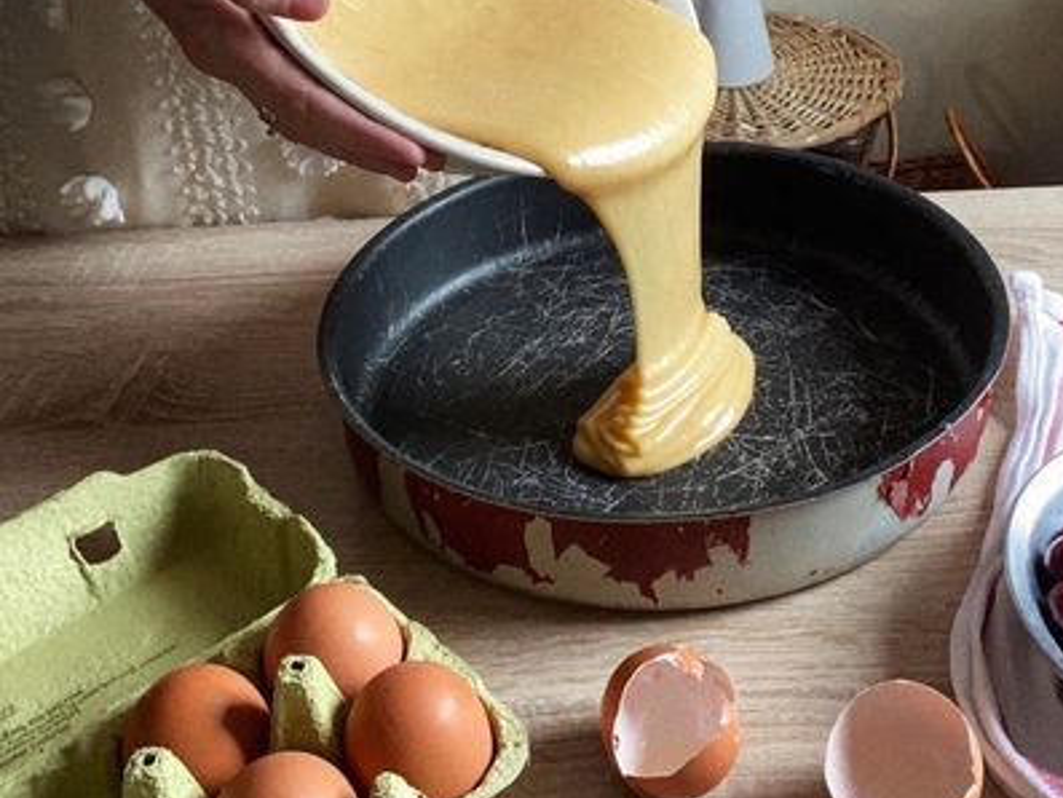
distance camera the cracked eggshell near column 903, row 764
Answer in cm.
About 82.2 cm.
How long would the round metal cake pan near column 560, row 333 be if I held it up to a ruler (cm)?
Looks like 25.6 cm.
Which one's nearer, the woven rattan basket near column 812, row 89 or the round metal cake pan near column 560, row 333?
The round metal cake pan is the nearer one.
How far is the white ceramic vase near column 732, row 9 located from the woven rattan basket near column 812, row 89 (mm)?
Around 77 mm.
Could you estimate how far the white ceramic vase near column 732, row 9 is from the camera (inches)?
The camera is 61.2 in from the white ceramic vase near column 732, row 9.
